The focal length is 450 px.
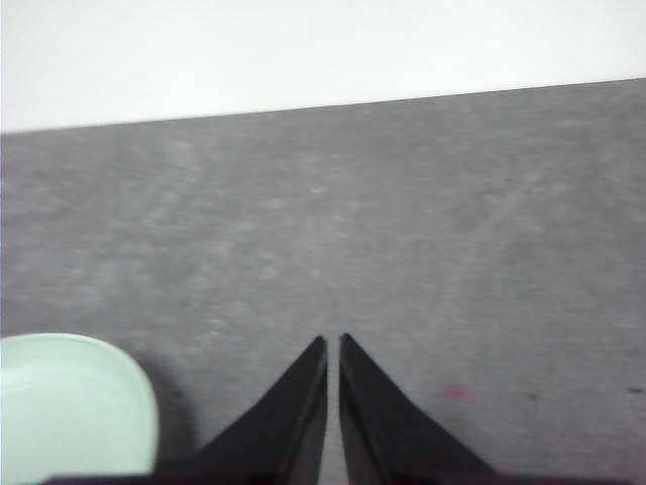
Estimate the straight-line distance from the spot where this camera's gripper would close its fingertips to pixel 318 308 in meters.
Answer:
0.197

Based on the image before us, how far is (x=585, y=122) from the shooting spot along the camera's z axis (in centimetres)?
54.9

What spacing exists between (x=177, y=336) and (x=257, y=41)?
0.485 metres

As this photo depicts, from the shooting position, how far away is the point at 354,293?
328 millimetres

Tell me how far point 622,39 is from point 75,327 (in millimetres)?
730

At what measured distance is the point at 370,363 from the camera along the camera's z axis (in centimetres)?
10.4

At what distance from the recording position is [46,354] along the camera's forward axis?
0.920 feet

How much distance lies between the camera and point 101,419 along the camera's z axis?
0.252 meters

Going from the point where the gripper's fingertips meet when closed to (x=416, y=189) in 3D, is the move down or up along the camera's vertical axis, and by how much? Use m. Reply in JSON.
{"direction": "up", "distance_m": 0.081}

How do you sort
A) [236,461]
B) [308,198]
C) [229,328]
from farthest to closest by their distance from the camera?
[308,198] > [229,328] > [236,461]

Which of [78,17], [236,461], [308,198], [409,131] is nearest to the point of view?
[236,461]

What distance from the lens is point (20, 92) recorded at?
70.6 cm

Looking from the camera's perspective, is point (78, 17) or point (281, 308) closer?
point (281, 308)

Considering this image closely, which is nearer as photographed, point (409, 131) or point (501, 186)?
point (501, 186)

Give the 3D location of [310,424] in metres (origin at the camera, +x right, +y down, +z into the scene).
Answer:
(-0.004, 0.036, 0.089)

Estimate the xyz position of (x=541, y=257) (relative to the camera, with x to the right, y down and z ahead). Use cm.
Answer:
(15.7, 1.2, 34.1)

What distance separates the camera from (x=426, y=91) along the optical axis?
2.218ft

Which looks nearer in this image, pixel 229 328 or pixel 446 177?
pixel 229 328

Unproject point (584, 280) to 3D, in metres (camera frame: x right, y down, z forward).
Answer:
(0.175, 0.027, 0.315)

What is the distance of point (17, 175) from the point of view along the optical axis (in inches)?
23.27

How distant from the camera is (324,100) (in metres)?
0.691

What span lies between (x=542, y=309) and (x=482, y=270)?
0.171ft

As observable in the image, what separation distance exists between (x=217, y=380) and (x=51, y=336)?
106 millimetres

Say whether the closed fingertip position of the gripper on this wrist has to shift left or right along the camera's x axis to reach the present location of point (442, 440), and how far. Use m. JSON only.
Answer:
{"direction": "right", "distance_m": 0.017}

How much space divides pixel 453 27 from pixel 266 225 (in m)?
0.411

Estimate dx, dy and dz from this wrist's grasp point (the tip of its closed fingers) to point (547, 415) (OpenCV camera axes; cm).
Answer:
(10.9, 6.0, 11.0)

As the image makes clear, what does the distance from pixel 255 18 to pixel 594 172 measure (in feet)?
1.542
